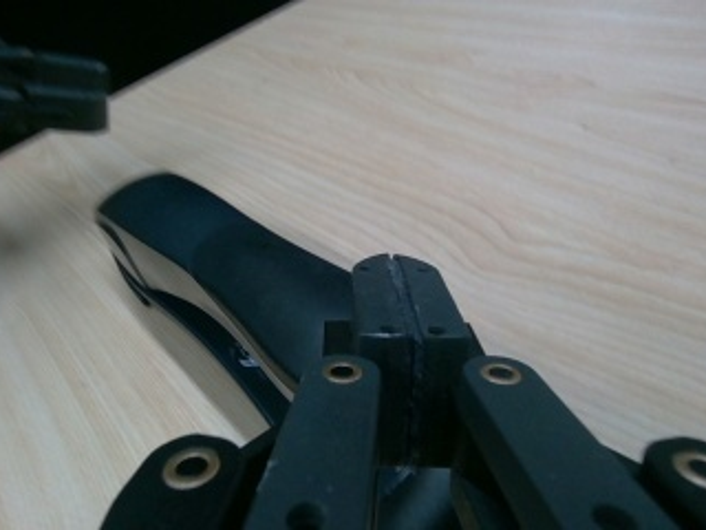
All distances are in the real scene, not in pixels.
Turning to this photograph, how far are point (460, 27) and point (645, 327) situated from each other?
346 millimetres

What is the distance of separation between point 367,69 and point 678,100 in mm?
234

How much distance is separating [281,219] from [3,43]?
198mm

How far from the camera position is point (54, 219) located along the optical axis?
13.66 inches

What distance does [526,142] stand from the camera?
0.971ft

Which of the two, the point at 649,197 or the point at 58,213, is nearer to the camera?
the point at 649,197

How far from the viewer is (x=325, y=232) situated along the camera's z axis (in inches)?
10.84

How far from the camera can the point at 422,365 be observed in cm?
7.4

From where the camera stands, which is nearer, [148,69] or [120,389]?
[120,389]

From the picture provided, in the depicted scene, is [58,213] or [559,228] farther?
[58,213]

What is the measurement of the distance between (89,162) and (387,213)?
0.28 meters

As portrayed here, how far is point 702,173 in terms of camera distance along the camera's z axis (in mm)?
247

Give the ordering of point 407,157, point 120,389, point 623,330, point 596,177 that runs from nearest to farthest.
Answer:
point 623,330 → point 120,389 → point 596,177 → point 407,157

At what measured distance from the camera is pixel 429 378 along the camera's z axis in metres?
0.07

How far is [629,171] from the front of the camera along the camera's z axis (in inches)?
10.21

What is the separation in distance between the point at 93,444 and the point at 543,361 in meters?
0.19

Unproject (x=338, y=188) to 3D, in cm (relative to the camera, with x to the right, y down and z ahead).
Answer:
(-0.9, -4.8, 30.2)

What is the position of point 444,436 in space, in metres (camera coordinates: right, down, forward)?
(0.015, 0.027, 0.077)

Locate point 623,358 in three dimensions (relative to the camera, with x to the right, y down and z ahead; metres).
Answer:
(0.105, 0.036, 0.186)

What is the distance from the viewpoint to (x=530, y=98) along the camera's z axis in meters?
0.33

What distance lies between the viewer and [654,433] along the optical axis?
16.4 cm

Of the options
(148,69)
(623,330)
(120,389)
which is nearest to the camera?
(623,330)

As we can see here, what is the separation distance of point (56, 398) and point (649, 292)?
0.28 m
